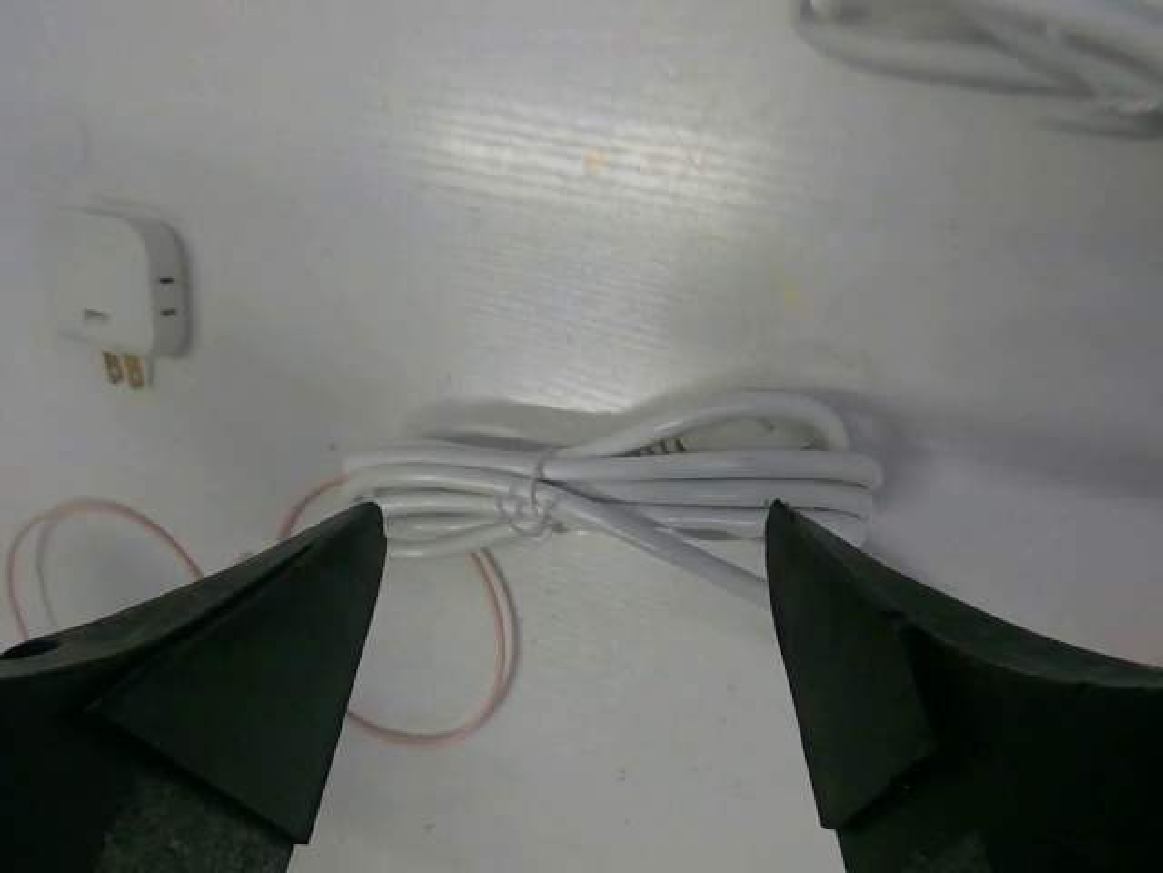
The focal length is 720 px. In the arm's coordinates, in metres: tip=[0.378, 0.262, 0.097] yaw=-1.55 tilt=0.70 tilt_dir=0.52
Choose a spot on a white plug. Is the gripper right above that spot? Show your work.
White plug: at (124, 291)
Going straight down, the gripper lands at: (671, 432)
Offset right in the image: about -0.226 m
Offset up in the image: about 0.036 m
Image right, in the arm's axes = (cos(yaw), sin(yaw)) = (cos(-1.55), sin(-1.55)) = (0.021, -1.000)
Image up, in the arm's axes = (-sin(yaw), cos(yaw)) = (1.000, 0.021)
Move = offset right * image right + offset up * image up = -0.226 * (0.021, -1.000) + 0.036 * (1.000, 0.021) = (0.031, 0.227) m
New position = tip + move = (0.378, 0.262) + (0.031, 0.227) = (0.409, 0.489) m
Length of the move = sqrt(0.031^2 + 0.227^2) = 0.229 m
Lined up (within 0.02 m)? 0.229 >= 0.02, so no
